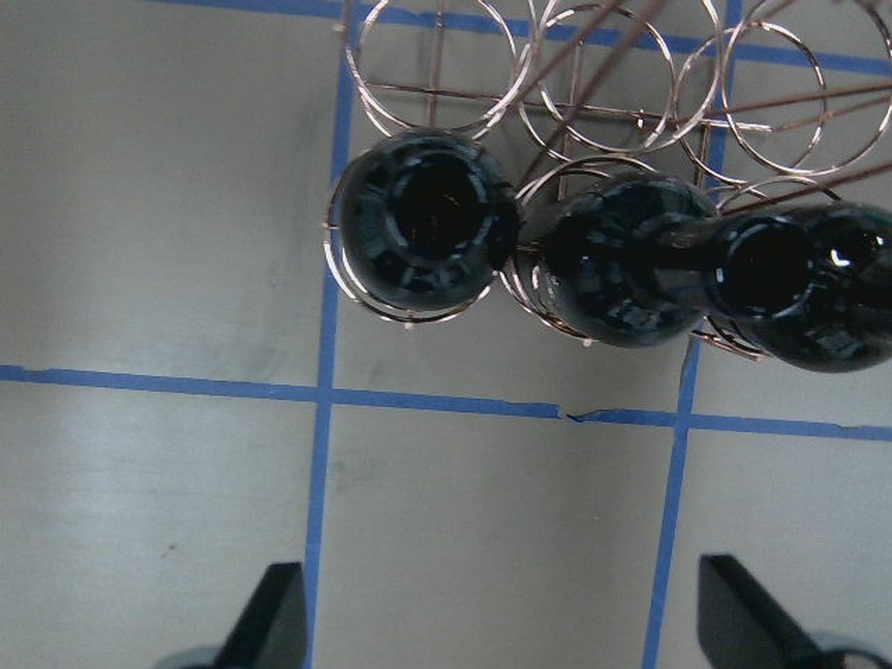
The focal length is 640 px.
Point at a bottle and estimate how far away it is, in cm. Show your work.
Location: (590, 271)
Edges: (606, 341), (624, 174)
Apparent size = √((624 − 606)² + (341 − 174)²) = 168 px
Physical size ≈ 6.8 cm
Distance from the camera = focal length × physical size / apparent size = 640 × 6.8 / 168 = 25.9 cm
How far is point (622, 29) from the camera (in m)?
0.400
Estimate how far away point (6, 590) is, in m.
0.424
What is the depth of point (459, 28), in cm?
39.5
